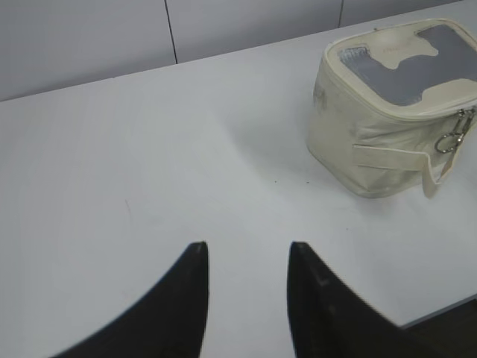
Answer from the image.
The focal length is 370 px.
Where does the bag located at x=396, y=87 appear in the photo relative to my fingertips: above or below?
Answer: above
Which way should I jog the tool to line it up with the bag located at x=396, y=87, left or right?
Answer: right
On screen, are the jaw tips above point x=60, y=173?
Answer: no
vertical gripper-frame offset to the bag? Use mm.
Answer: 16 millimeters up
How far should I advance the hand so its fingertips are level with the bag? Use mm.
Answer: about 279 millimeters
